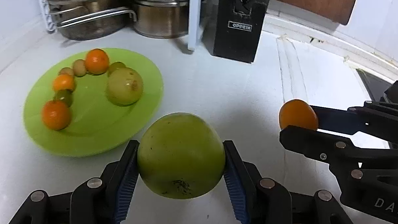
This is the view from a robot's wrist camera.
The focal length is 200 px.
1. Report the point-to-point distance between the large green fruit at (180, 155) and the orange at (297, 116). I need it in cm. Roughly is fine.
~10 cm
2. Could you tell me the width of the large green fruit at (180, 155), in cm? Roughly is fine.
~5 cm
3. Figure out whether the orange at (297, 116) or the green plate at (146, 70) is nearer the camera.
the orange
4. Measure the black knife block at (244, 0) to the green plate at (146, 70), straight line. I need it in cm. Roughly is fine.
~20 cm
